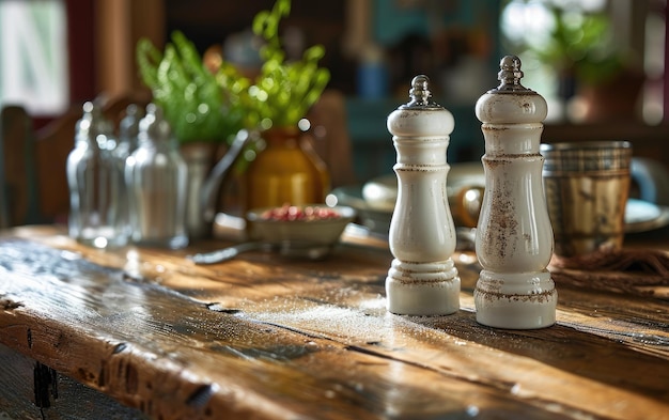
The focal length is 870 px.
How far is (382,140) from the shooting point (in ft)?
13.9

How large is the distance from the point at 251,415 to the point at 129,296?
17.5 inches

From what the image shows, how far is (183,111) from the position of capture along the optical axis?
60.2 inches

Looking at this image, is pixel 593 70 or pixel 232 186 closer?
pixel 232 186

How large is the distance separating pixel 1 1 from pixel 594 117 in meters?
2.83

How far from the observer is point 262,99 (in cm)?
149

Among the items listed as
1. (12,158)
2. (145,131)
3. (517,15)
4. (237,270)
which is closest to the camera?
(237,270)

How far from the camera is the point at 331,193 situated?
1.86 metres

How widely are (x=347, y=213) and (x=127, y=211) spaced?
0.38m

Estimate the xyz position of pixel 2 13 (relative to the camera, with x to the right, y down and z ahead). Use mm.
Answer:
(-1322, -783, 3473)

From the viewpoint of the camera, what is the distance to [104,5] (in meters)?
3.61

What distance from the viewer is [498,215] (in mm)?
797

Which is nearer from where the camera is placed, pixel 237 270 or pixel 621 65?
pixel 237 270

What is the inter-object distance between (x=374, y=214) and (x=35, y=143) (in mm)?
859

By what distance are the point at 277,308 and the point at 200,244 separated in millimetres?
547

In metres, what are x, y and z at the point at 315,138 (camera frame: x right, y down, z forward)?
(-0.05, -0.17, 2.13)

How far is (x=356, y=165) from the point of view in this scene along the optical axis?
4.24 m

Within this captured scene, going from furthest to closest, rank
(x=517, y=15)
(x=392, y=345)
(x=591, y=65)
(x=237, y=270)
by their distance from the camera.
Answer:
1. (x=517, y=15)
2. (x=591, y=65)
3. (x=237, y=270)
4. (x=392, y=345)

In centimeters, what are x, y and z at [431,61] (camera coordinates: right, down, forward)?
(52, -79, 466)

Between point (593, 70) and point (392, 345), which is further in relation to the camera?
point (593, 70)

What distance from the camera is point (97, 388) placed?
0.75m

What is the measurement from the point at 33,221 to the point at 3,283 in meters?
0.87

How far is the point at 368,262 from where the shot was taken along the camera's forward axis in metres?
1.23
